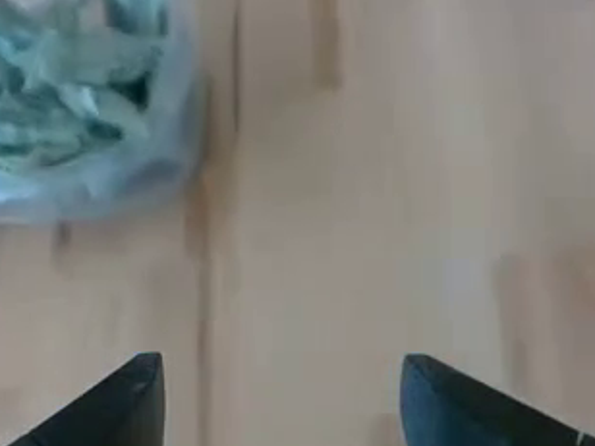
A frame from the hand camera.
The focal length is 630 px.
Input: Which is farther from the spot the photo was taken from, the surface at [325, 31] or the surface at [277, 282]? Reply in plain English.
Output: Looks like the surface at [325, 31].
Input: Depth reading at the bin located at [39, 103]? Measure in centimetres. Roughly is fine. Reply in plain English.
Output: Around 24 centimeters.
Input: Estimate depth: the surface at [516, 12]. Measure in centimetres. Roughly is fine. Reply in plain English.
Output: I'd say 25 centimeters.
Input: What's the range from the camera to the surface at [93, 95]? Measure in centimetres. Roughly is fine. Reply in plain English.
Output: That's 22 centimeters.
